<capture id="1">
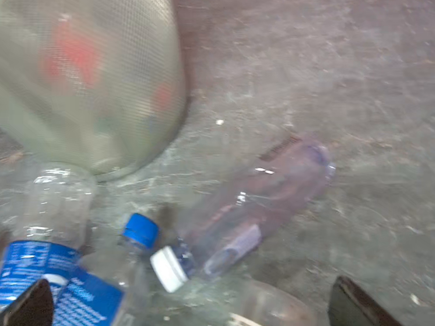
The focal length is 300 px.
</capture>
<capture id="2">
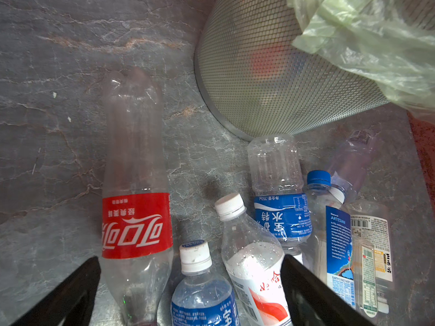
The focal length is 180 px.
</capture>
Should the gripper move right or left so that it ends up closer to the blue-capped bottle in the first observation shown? left
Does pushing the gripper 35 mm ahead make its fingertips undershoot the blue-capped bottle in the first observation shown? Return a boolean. true
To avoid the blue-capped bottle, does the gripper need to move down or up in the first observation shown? up
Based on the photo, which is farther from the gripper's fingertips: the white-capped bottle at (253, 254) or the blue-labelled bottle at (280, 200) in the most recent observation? the blue-labelled bottle
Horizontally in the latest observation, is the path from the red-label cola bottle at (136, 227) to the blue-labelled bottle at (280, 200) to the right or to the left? right
